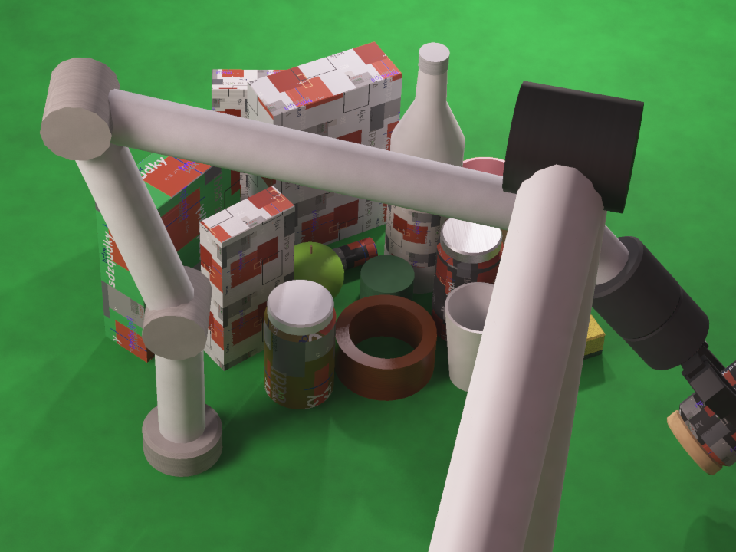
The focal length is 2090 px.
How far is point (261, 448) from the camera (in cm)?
208.0
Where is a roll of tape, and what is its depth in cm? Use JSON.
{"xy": [381, 371], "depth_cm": 209.9}
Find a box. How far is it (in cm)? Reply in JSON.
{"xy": [245, 271], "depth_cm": 207.2}
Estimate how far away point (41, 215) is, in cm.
230.4
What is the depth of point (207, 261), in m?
2.07
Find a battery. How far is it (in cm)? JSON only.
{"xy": [356, 253], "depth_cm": 224.8}
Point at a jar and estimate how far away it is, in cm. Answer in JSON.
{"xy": [300, 344], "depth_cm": 204.3}
